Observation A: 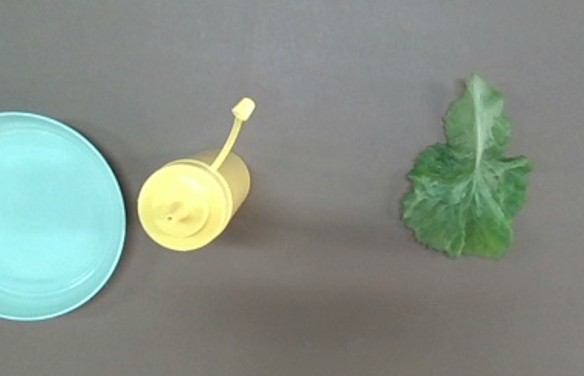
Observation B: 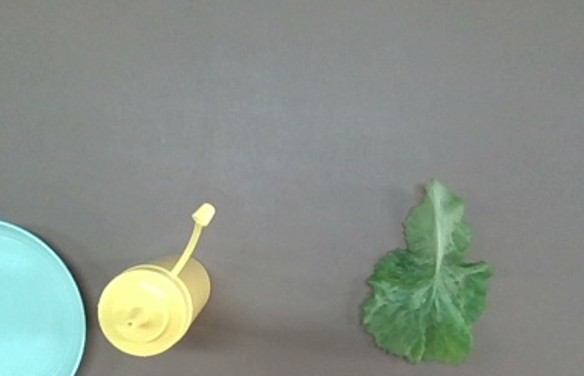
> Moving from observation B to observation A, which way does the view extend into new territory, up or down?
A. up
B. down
B
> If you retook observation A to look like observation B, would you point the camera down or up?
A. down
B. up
B
